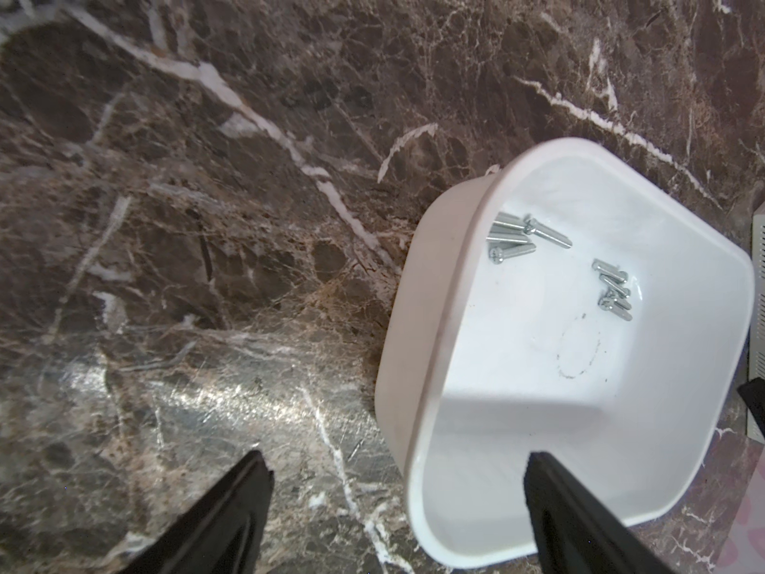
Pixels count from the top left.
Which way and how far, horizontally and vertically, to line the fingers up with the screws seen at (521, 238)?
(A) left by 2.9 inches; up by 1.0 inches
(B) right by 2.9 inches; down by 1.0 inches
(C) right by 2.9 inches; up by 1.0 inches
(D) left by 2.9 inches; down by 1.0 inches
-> (C)
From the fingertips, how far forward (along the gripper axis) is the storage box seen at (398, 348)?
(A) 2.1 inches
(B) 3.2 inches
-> (A)
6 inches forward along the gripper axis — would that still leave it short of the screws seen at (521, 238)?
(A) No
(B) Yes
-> (A)
